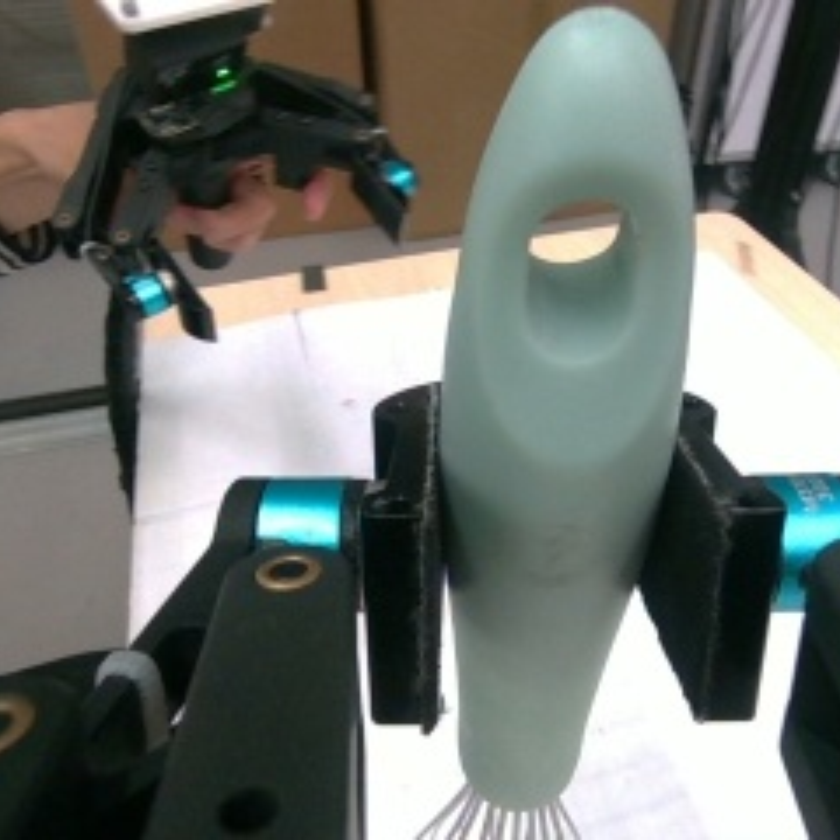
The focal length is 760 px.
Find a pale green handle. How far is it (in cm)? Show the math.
Position in the image: (565, 362)
Endpoints: (441, 392), (677, 422)
Span in the image = √((677 - 441)² + (422 - 392)²) = 238 px
Physical span ≈ 2.5 cm
Depth = focal length · physical span / span in the image = 760 · 2.5 / 238 = 8.0 cm
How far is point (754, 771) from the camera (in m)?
0.344
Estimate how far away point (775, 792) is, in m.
0.336
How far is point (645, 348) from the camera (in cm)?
7.3
